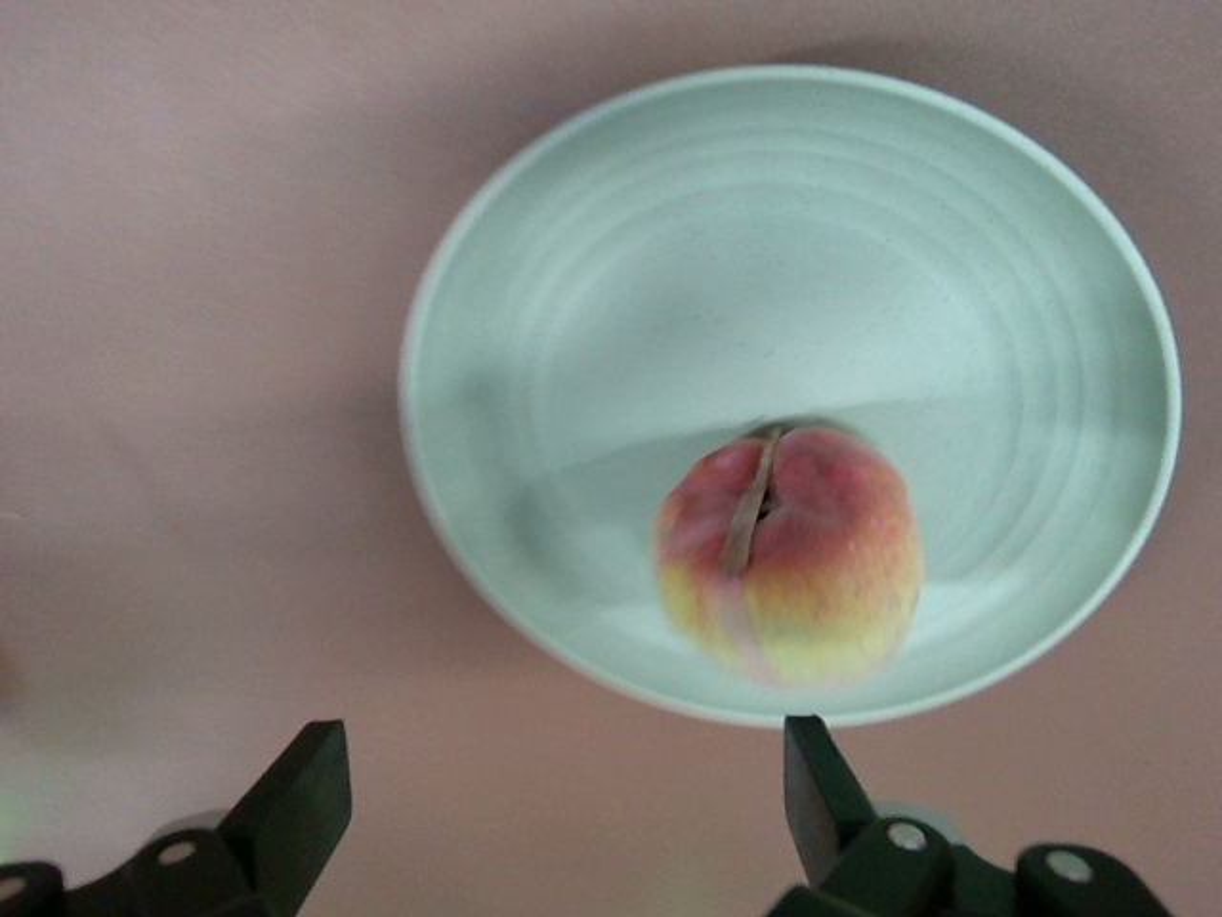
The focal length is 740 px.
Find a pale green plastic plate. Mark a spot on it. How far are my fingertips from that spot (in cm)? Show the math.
Where the fingertips would meet: at (567, 730), depth ≈ 16.4 cm
Pale green plastic plate: at (571, 327), depth ≈ 23.0 cm
Ahead = object depth − fingertip depth = 23.0 − 16.4 = 6.6 cm
Right of the fingertips ≈ -0.3 cm
Down from the fingertips ≈ -10.1 cm
Straight-line distance = √(ahead² + right² + down²) = √(6.6² + (-0.3)² + (-10.1)²) = 12.1 cm
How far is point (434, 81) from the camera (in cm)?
20.8
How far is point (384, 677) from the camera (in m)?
0.362
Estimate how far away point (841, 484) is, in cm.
20.2
